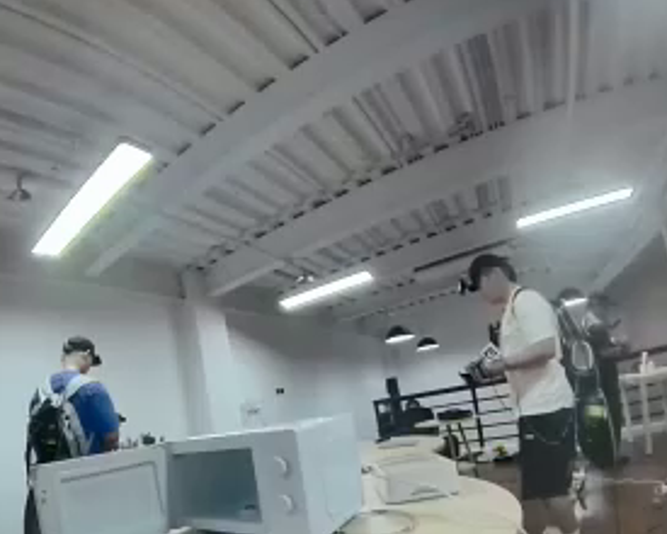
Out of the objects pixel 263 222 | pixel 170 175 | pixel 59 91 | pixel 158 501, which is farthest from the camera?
pixel 263 222

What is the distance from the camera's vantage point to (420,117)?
281.6 cm

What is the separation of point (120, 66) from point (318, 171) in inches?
68.11

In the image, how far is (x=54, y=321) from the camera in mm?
2619

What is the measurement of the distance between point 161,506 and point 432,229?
14.627ft

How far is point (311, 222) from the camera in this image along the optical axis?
12.025 feet

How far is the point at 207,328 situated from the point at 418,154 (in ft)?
8.99

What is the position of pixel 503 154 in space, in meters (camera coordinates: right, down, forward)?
(1.321, -0.910, 2.993)

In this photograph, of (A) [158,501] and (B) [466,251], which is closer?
(A) [158,501]

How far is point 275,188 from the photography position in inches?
126.29

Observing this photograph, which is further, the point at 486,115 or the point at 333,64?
the point at 486,115

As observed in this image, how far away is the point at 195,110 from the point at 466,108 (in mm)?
1871

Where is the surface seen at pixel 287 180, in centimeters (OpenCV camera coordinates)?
(-36.0, -71.7, 314.6)

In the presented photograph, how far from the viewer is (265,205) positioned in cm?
340.7

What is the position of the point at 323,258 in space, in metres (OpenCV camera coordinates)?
(-0.118, -0.109, 4.807)

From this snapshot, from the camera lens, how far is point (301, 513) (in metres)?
0.55

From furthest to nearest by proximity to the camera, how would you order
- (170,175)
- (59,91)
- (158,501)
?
(170,175), (59,91), (158,501)

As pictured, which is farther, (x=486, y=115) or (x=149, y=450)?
(x=486, y=115)

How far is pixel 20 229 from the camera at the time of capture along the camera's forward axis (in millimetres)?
2456

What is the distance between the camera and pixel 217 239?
368.5cm

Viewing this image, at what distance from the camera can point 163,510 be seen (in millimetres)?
668

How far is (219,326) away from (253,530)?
3.72 m

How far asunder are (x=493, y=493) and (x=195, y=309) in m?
3.70
